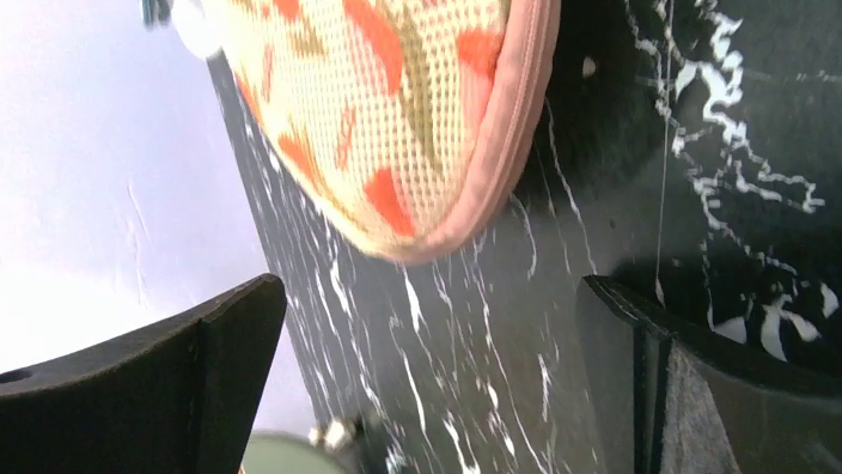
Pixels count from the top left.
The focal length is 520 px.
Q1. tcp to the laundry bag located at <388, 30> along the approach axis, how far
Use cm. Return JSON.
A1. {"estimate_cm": 4}

